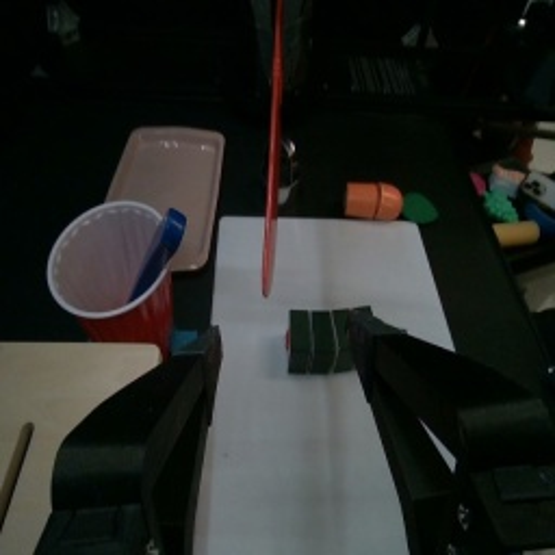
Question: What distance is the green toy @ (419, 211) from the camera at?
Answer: The camera is 481 mm from the green toy @ (419, 211).

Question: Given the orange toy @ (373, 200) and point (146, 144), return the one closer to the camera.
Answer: The orange toy @ (373, 200) is nearer the lens.

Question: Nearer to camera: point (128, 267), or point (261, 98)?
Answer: Point (128, 267).

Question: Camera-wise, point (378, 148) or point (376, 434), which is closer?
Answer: It looks like point (376, 434) is nearer.

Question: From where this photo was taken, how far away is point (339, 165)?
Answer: Point (339, 165) sits about 544 mm away.

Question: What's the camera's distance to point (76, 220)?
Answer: About 298 mm from the camera.

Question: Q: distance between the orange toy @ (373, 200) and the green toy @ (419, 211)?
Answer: Best guess: 75 mm.

